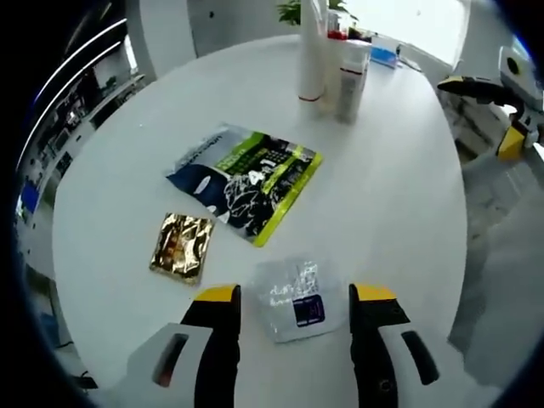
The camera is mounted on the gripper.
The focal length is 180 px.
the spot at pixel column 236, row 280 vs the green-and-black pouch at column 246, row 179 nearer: spot at pixel column 236, row 280
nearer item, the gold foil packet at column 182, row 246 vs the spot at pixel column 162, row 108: gold foil packet at column 182, row 246
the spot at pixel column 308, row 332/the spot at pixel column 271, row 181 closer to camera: spot at pixel column 308, row 332
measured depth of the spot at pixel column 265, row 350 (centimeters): 10.3
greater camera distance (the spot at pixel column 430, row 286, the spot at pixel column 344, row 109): spot at pixel column 344, row 109
